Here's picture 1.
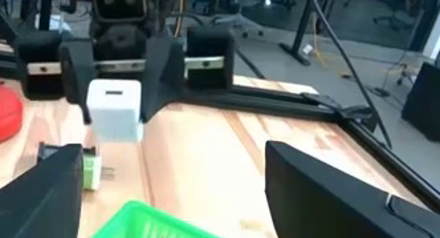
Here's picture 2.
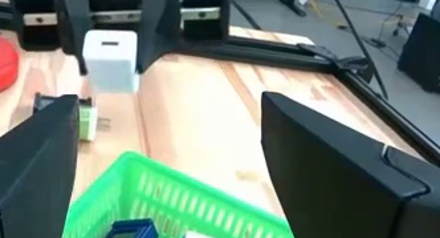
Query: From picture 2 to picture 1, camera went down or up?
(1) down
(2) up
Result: 2
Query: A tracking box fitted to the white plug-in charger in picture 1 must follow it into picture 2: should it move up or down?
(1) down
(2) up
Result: 2
